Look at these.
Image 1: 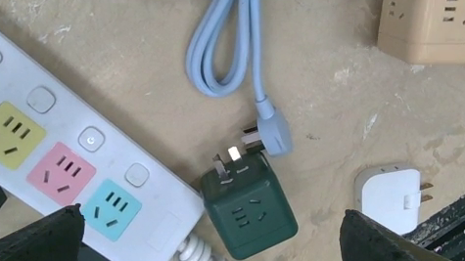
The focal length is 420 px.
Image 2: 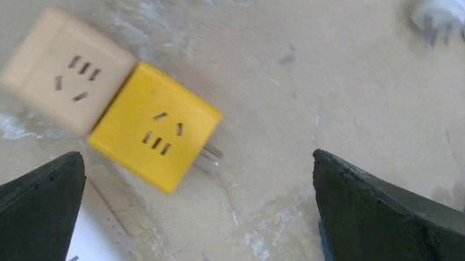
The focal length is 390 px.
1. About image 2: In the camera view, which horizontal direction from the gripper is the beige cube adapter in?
Left.
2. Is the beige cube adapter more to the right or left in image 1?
Right.
